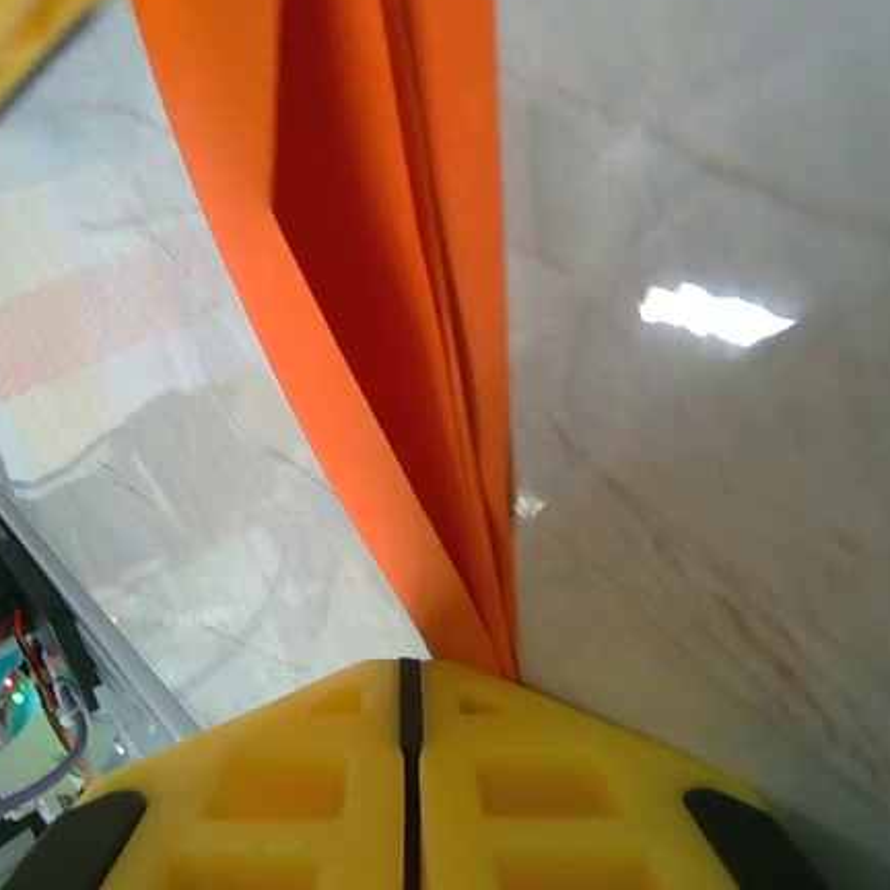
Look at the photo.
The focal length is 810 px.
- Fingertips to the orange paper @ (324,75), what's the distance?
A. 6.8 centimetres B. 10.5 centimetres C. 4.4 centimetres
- A.
